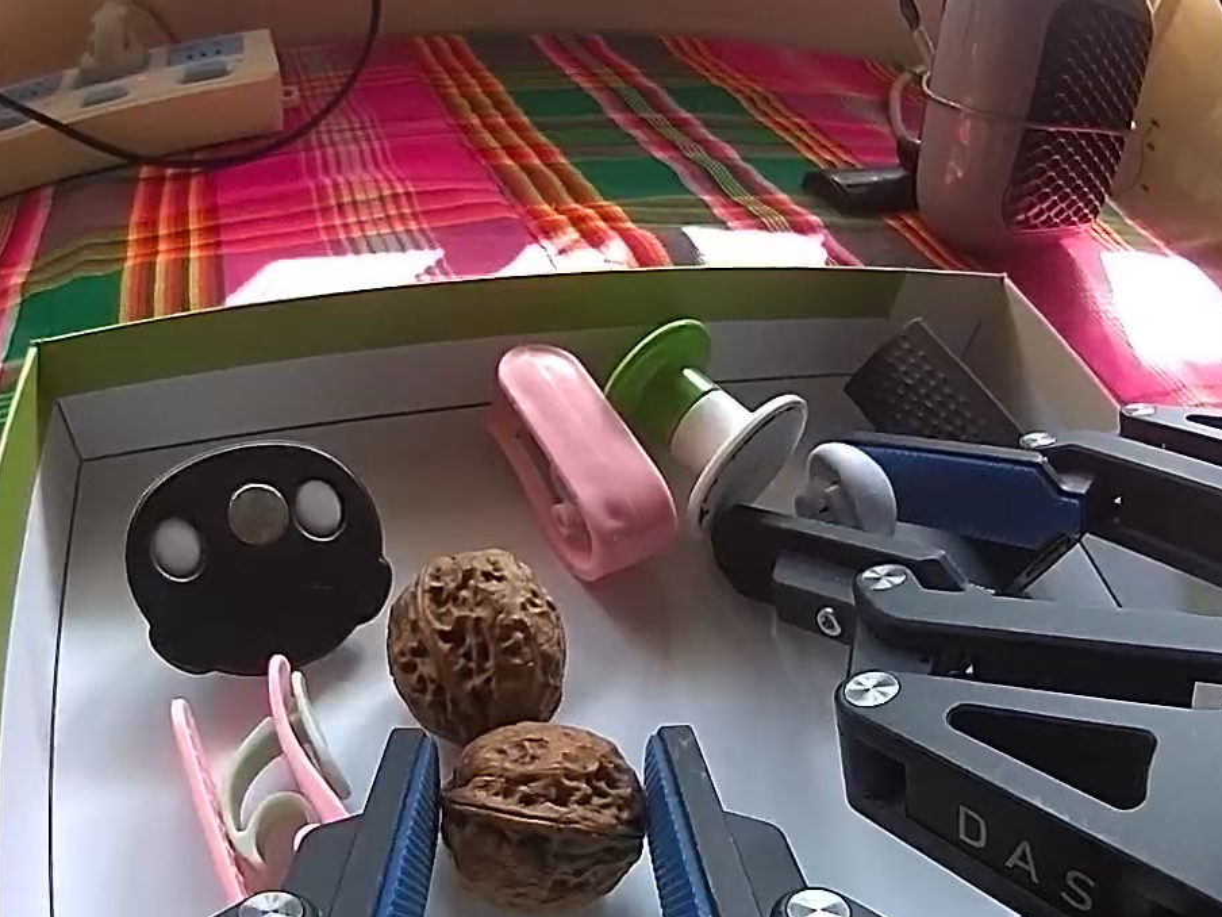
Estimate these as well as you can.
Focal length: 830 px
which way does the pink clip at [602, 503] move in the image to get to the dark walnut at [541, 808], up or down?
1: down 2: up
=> 1
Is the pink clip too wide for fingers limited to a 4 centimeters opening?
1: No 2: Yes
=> 1
